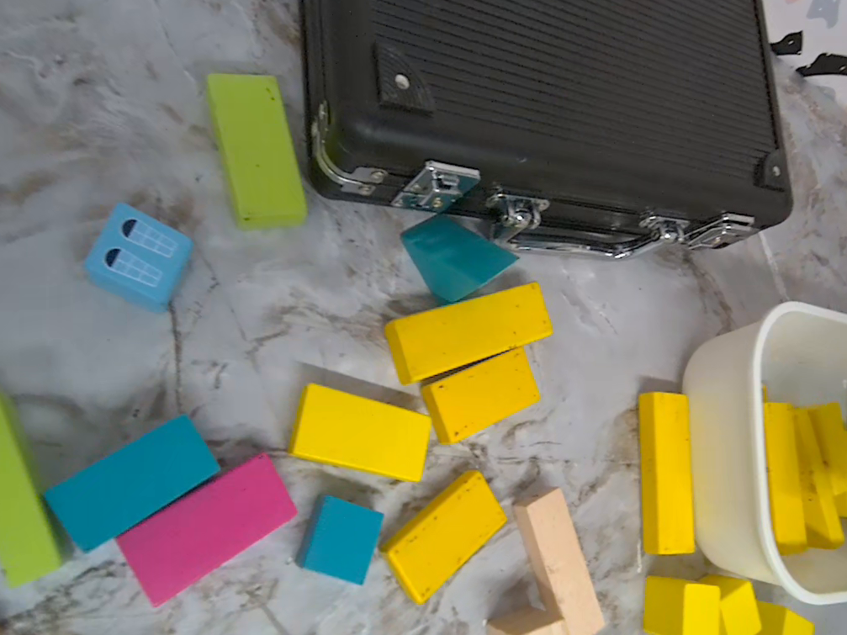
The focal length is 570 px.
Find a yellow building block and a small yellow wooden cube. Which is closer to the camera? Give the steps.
Yellow building block: at (440, 340), depth ~ 27.8 cm
Small yellow wooden cube: at (681, 602), depth ~ 31.4 cm
Depths: 27.8 < 31.4
Closer: yellow building block
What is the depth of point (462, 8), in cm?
25.0
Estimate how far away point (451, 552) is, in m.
0.266
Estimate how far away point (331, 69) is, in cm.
22.9
